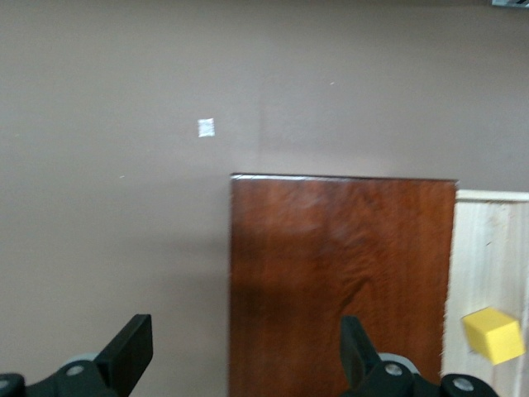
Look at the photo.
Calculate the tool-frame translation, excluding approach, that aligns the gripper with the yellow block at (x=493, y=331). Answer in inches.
Right by 12.7 inches, down by 5.5 inches
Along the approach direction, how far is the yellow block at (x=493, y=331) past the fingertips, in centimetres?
26.4 centimetres
